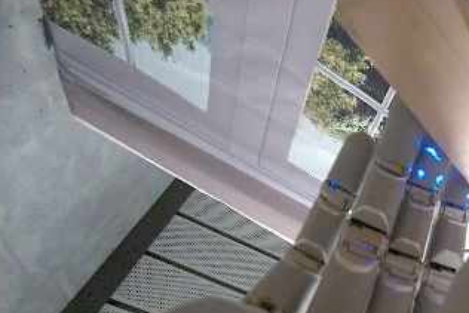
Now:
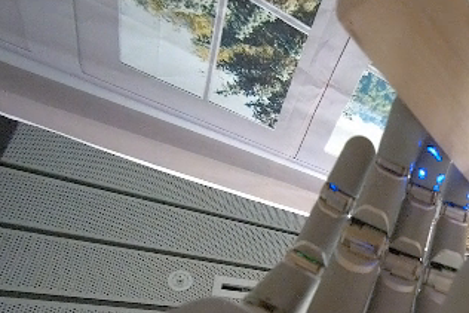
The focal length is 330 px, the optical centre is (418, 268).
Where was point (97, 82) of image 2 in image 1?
[265, 172]
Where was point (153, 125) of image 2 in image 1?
[294, 207]
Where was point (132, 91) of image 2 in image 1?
[288, 181]
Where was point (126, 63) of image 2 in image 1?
[290, 161]
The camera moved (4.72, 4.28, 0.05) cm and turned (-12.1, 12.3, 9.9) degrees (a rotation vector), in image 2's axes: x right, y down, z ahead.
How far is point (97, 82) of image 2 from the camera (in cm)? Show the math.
Match in image 1: (265, 172)
Lens distortion: small, but non-square pixels can throw off triangulation
Depth by eye ~ 55.3 cm
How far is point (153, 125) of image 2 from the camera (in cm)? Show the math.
Match in image 1: (294, 207)
Lens distortion: small, but non-square pixels can throw off triangulation
Depth by eye ~ 63.3 cm
